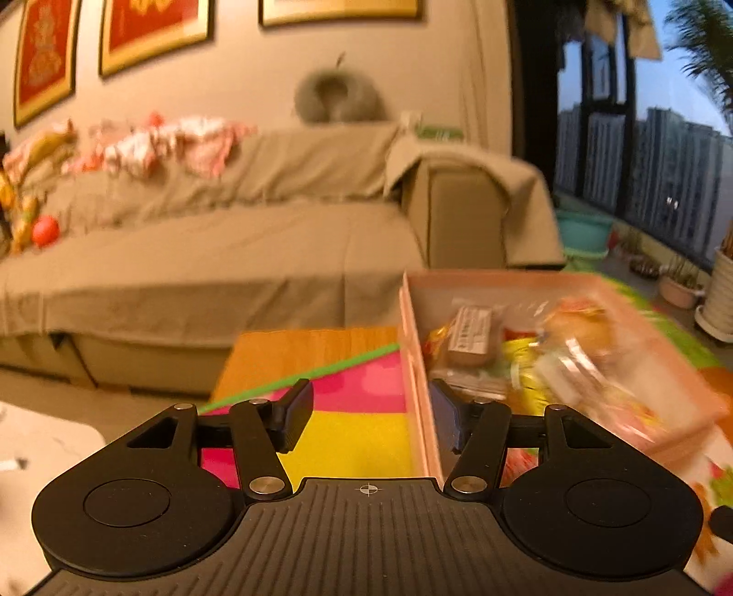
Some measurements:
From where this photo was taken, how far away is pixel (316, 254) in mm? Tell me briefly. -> Its depth is about 770 millimeters.
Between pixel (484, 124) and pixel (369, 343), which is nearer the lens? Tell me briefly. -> Looks like pixel (369, 343).
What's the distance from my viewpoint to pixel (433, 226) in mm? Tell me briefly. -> 680 millimeters.
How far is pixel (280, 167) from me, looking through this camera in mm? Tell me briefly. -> 1179 millimeters or so.
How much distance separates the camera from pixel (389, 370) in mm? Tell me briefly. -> Approximately 293 millimeters.
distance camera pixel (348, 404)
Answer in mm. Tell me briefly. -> Around 258 millimeters.
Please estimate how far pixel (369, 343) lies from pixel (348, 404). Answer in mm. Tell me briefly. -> About 94 millimeters apart.
